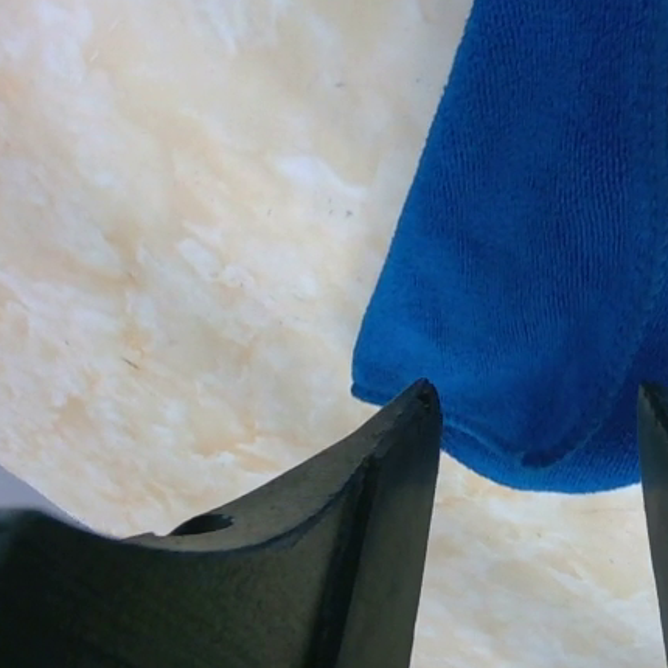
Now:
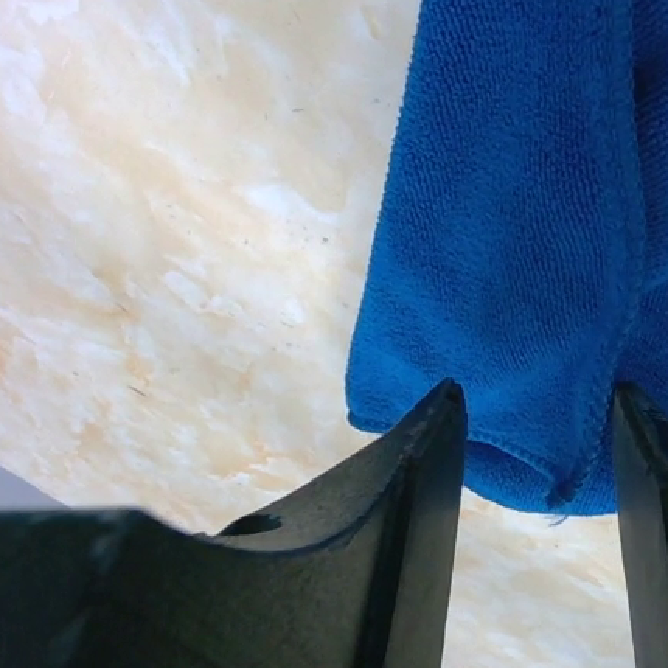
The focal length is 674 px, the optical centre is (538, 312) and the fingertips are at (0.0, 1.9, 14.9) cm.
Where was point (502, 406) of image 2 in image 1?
[503, 385]
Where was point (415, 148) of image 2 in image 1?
[455, 124]
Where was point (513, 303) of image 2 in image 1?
[532, 278]
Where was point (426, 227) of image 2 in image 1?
[456, 200]
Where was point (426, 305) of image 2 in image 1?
[447, 277]
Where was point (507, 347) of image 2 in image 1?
[521, 320]
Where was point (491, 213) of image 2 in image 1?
[522, 189]
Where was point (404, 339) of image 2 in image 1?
[421, 311]
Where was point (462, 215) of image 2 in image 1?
[492, 190]
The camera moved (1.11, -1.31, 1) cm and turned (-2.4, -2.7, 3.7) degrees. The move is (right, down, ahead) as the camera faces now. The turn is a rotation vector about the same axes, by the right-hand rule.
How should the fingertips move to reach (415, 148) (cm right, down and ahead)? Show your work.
Match in image 1: (455, 124)
Lens distortion: small
With the camera's turn undone = (455, 124) rotated by (2.4, 2.7, -3.7) degrees = (473, 99)
Disparity in x = 473 - 415 = 58 px
Pixels from centre = 473 - 538 = -65 px
Depth = (focal length * move right - pixels from centre * move ahead) / disparity = (674 * 1.11 - (-65) * 1) / 58 = (748.14 - (-65)) / 58 = 813.14 / 58 = 14.0 cm
Right of the camera = (x - centre x) * depth / focal length = (415 - 538) * 14.0 / 674 = -2.6 cm
Down from the camera = (y - centre y) * depth / focal length = (148 - 312) * 14.0 / 674 = -3.4 cm
Offset = (right, down, depth) - fingertips = (-2.6, -3.4, 14.0) - (0.0, 1.9, 14.9) = (-2.6, -5.3, -0.9) cm
If I closed now, would that point be between the fingertips? no
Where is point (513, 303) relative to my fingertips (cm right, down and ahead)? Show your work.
Match in image 1: (532, 278)
Lens distortion: small
With the camera's turn undone = (532, 278) rotated by (2.4, 2.7, -3.7) degrees = (561, 249)
Disparity in y = 249 - 303 = -54 px
Pixels from centre = 249 - 312 = -63 px
Depth = (focal length * move down - pixels from centre * move ahead) / disparity = (674 * (-1.31) - (-63) * 1) / (-54) = (-882.94 - (-63)) / (-54) = -819.94 / (-54) = 15.2 cm
Right of the camera = (x - centre x) * depth / focal length = (513 - 538) * 15.2 / 674 = -0.6 cm
Down from the camera = (y - centre y) * depth / focal length = (303 - 312) * 15.2 / 674 = -0.2 cm
Offset = (right, down, depth) - fingertips = (-0.6, -0.2, 15.2) - (0.0, 1.9, 14.9) = (-0.6, -2.1, 0.3) cm
If I closed now, would that point be between the fingertips? no
